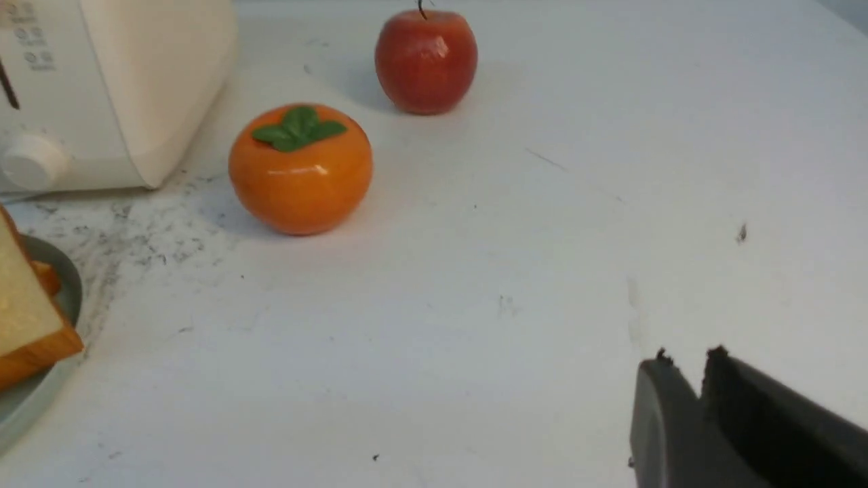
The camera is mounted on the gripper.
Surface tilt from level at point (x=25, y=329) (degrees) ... 21
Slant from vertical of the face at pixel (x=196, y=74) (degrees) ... 1
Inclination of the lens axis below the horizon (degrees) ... 38
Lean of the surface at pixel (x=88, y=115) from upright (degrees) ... 1
